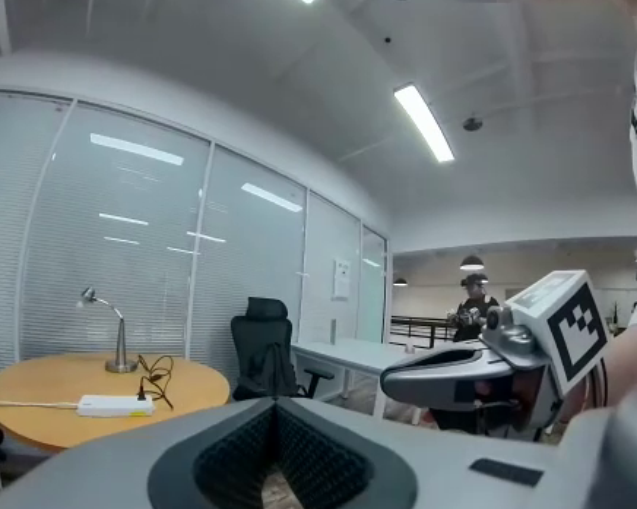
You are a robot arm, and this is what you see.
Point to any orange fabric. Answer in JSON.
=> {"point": null}
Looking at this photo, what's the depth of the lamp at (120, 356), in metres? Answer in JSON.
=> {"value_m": 0.67}
